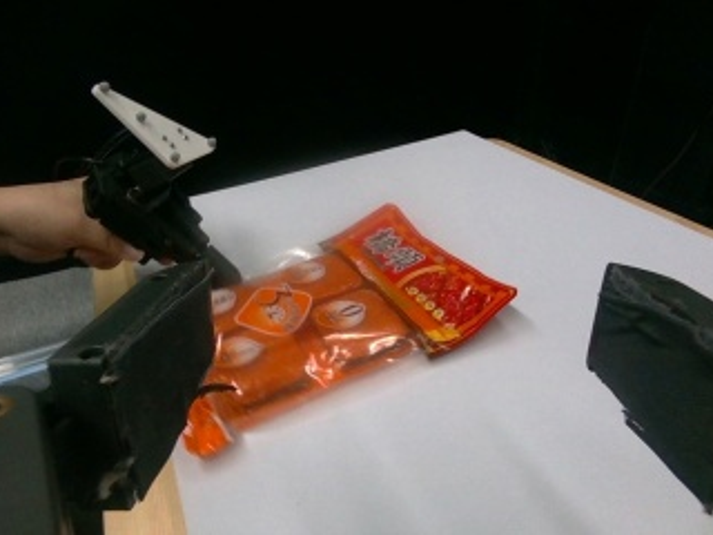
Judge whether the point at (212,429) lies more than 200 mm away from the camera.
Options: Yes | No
Yes
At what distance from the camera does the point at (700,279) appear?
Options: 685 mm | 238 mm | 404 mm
404 mm
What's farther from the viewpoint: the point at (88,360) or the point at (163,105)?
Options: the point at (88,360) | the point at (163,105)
the point at (163,105)
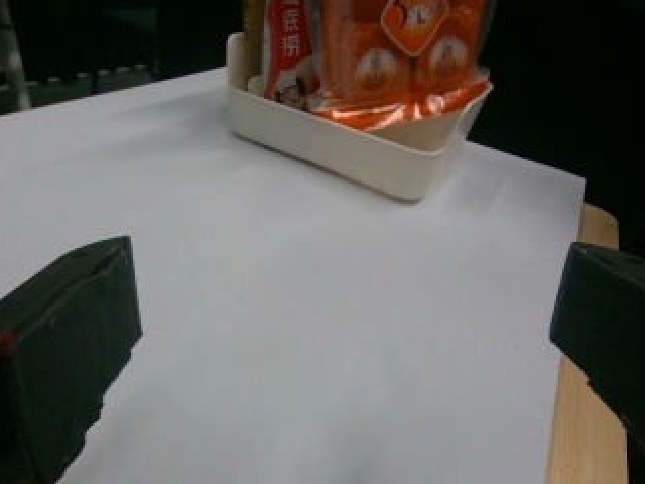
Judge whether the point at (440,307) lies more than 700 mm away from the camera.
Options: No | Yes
No
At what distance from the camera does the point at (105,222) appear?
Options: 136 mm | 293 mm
293 mm
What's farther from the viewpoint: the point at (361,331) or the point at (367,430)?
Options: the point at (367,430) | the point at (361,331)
the point at (361,331)
